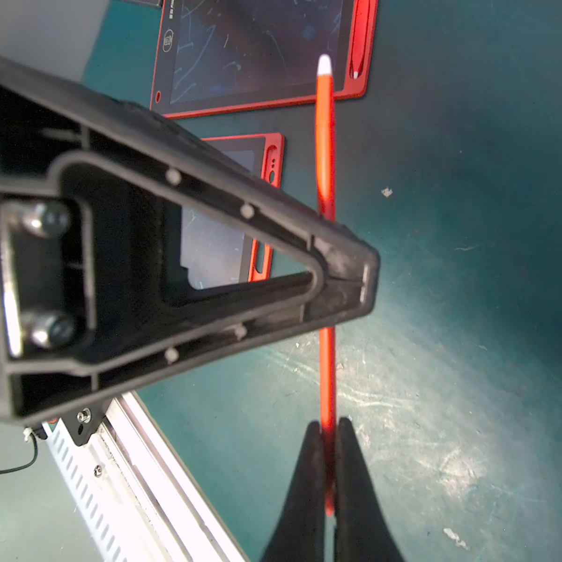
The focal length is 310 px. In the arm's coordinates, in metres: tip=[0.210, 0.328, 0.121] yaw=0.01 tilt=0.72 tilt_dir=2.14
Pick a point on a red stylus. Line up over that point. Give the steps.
Red stylus: pixel (323, 73)
Where the gripper would land: (400, 374)
Error right in the image ≈ 0.008 m (measured in the arm's xy plane; from this camera angle, the point appears left of the landing spot)
Error up in the image ≈ 0.098 m
Image right, in the arm's axes = (cos(yaw), sin(yaw)) = (cos(0.01), sin(0.01)) = (1.000, 0.010)
Image up, in the arm's axes = (-sin(yaw), cos(yaw)) = (-0.010, 1.000)
Move = error right × image right + error up × image up = 0.008 × (1.000, 0.010) + 0.098 × (-0.010, 1.000) = (0.007, 0.098) m
New position = tip + move = (0.210, 0.328) + (0.007, 0.098) = (0.217, 0.426) m
Length of the move = √(0.007² + 0.098²) = 0.098 m
Already lined up (within 0.02 m)? 0.098 ≥ 0.02, so no
